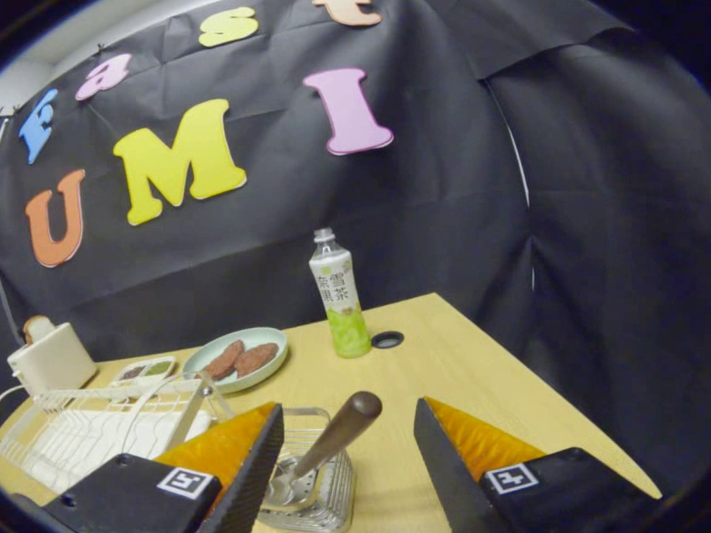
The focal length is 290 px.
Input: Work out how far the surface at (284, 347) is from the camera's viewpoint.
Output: 449 mm
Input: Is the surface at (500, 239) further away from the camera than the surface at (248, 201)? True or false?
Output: true
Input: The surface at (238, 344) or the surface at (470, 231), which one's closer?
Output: the surface at (238, 344)
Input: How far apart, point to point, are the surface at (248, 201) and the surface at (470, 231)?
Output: 571 mm
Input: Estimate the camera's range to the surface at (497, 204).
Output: 728 mm
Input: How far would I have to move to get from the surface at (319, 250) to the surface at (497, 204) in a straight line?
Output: 567 mm
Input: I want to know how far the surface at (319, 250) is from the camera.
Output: 415 mm
